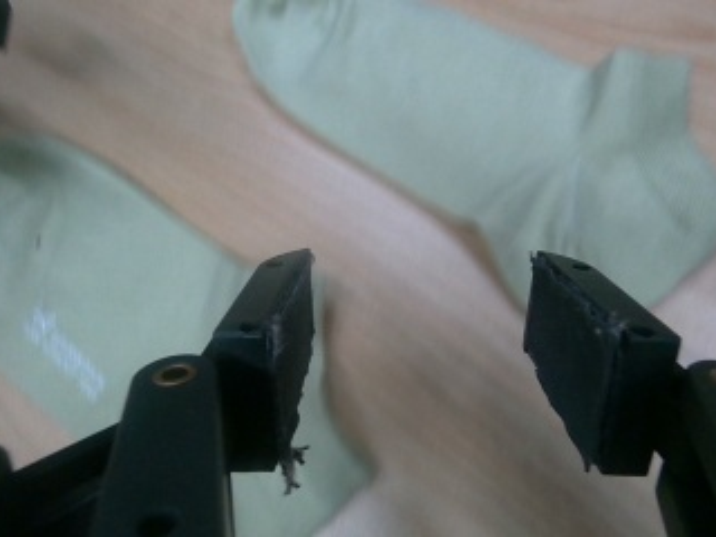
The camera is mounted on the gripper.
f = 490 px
> How far is the spot at x=553, y=258 from where the picture was taken? Answer in centimeters.
9.9 centimetres.
> Which of the two, the spot at x=553, y=66 or the spot at x=435, y=473, is further from the camera?
The farther one is the spot at x=553, y=66.
> Tell me the distance between the camera and the spot at x=598, y=482. Answer in centimeters.
It's 13.1 centimetres away.
> How far is the spot at x=142, y=347 from me, looking through this camera? Answer in centimeters.
Roughly 16.2 centimetres.
> Quick one: depth of the spot at x=551, y=321? Answer in centimeters.
About 9.4 centimetres.
> Estimate the camera's range to the spot at x=309, y=502. Answer in centimeters.
Maybe 13.7 centimetres.
